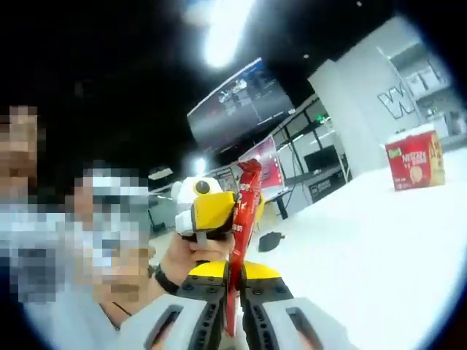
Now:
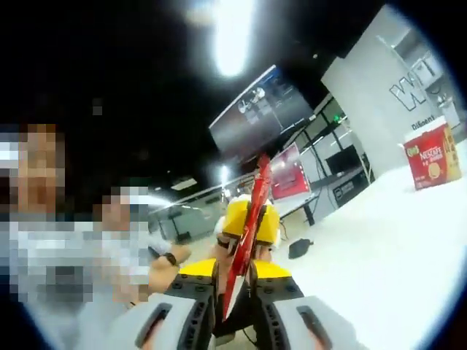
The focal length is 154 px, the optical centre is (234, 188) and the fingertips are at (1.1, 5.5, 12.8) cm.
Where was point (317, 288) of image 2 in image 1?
[294, 282]
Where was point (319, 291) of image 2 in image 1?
[297, 285]
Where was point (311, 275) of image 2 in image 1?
[283, 268]
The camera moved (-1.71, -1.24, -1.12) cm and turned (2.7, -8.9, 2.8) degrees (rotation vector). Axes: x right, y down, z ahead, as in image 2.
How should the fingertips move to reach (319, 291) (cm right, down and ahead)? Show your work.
Same point in image 1: (297, 285)
Lens distortion: too large to triangulate
Estimated depth ≈ 20.6 cm
Right of the camera ≈ 15.7 cm
Down from the camera ≈ 19.0 cm
From the fingertips = (right, down, depth) - fingertips = (15.7, 19.0, 20.6) - (1.1, 5.5, 12.8) = (14.6, 13.5, 7.8) cm
Between the fingers? no
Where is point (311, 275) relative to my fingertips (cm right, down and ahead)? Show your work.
Same point in image 1: (283, 268)
Lens distortion: too large to triangulate
Estimated depth ≈ 27.3 cm
Right of the camera ≈ 17.3 cm
Down from the camera ≈ 19.4 cm
From the fingertips = (right, down, depth) - fingertips = (17.3, 19.4, 27.3) - (1.1, 5.5, 12.8) = (16.2, 13.9, 14.5) cm
Between the fingers? no
